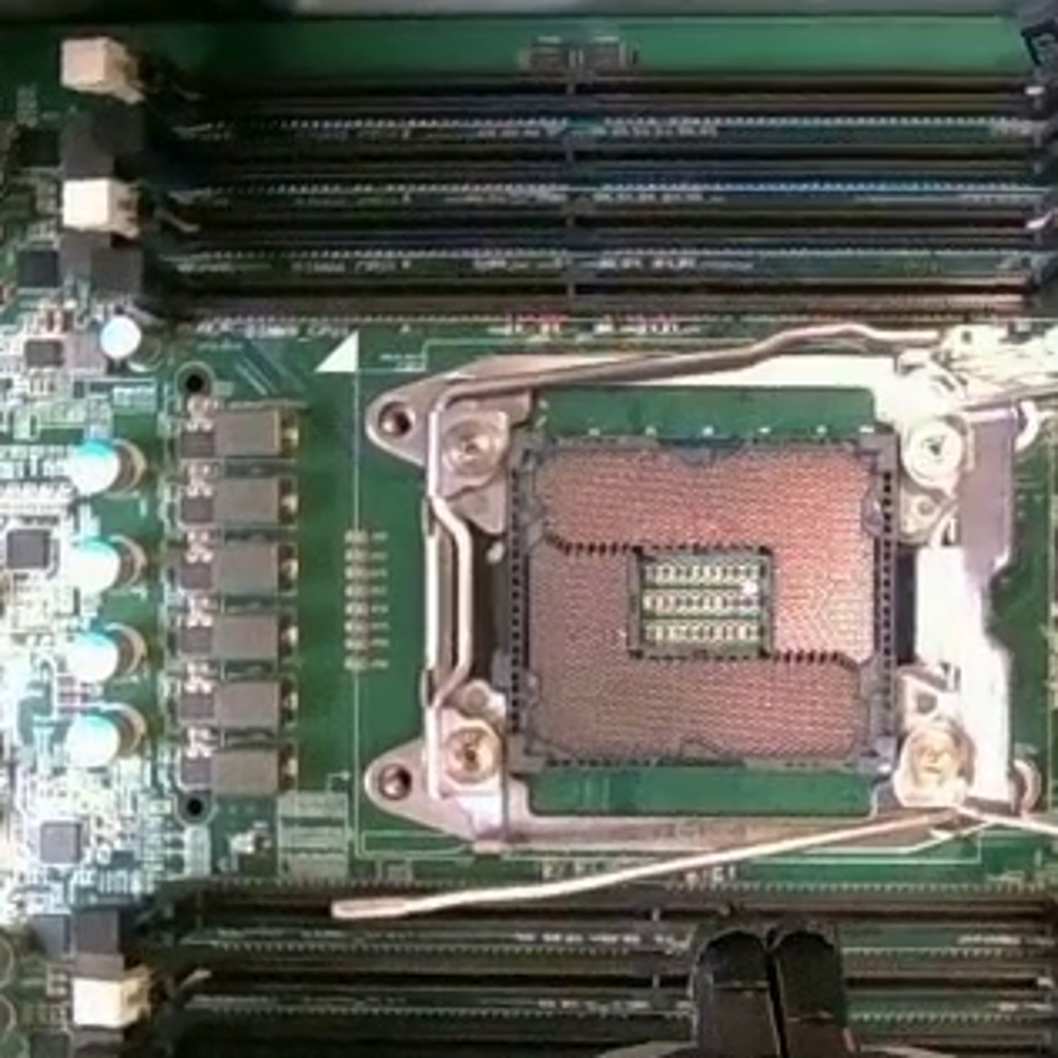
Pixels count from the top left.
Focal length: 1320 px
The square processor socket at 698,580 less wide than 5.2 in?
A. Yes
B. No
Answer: A. Yes
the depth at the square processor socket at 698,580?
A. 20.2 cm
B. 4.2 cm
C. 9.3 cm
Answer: A. 20.2 cm
